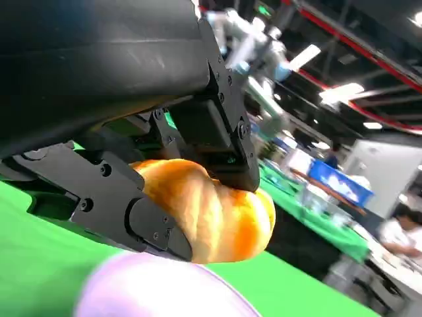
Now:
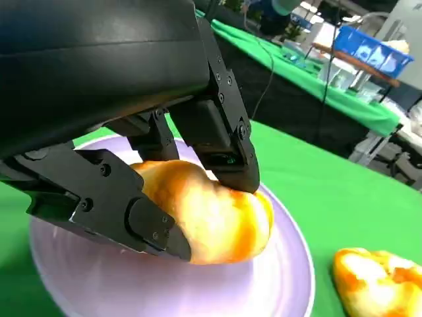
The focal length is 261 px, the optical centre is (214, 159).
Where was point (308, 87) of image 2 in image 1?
[287, 207]
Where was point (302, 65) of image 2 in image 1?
[281, 186]
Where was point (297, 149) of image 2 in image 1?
[279, 270]
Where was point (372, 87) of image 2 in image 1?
[342, 213]
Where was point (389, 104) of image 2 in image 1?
[358, 229]
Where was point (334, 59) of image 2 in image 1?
[309, 185]
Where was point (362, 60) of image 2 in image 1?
[332, 188]
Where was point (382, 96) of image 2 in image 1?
[351, 222]
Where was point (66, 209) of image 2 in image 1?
on the gripper
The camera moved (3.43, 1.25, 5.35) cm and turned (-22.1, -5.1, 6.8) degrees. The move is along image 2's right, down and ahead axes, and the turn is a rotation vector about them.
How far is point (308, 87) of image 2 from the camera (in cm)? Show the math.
In image 1: (287, 207)
Lens distortion: small
Corrected for the turn = (287, 207) rotated by (22.1, 5.1, -6.8) degrees = (313, 94)
Shift in y = 94 - 87 = 7 px, too small to triangulate
Depth by eye: about 77.0 cm
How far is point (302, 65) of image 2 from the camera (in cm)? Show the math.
In image 1: (281, 186)
Lens distortion: small
Corrected for the turn = (281, 186) rotated by (22.1, 5.1, -6.8) degrees = (307, 72)
Shift in y = 72 - 65 = 7 px, too small to triangulate
Depth by eye: about 87.1 cm
